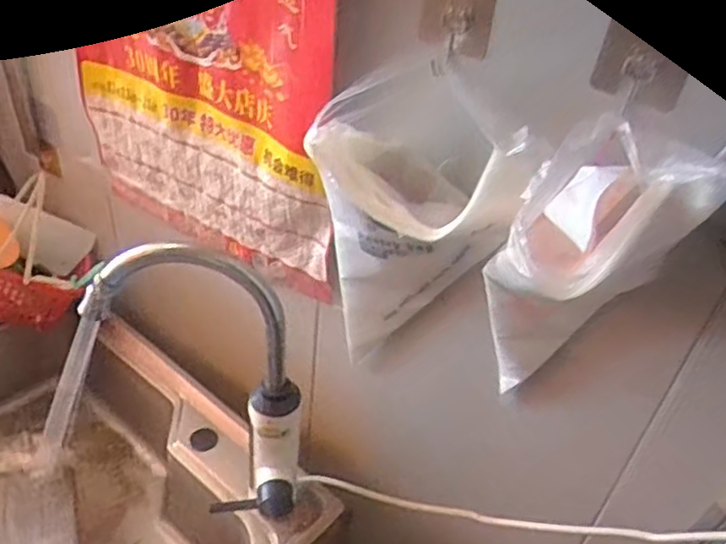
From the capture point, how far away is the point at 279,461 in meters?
0.816

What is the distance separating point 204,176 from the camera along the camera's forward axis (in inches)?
33.29

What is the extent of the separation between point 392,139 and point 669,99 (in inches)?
9.44

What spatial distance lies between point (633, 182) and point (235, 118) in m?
0.452

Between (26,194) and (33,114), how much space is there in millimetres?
129

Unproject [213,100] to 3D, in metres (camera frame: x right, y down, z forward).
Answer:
(-0.175, -0.200, 0.771)

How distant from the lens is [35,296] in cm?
102.4

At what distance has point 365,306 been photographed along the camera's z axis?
763 mm

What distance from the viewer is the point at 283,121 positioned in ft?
2.314

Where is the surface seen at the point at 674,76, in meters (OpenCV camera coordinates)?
(0.242, -0.152, 0.513)

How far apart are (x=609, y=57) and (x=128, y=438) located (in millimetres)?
972

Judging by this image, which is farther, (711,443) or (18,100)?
(18,100)

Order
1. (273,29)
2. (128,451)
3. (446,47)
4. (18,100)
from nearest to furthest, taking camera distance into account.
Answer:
(446,47), (273,29), (18,100), (128,451)

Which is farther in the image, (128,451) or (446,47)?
(128,451)

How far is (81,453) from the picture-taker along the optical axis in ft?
3.642

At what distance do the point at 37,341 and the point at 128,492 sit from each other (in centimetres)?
28.2

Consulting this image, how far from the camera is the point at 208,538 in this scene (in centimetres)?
94.5

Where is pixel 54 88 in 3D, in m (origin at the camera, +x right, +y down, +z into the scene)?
(-0.441, -0.262, 0.942)

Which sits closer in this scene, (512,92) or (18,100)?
(512,92)

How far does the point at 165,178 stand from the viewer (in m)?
0.897

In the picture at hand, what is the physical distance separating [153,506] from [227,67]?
0.683m

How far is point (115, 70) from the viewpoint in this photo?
0.849 metres

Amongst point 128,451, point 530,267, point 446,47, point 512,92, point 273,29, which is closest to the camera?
point 530,267
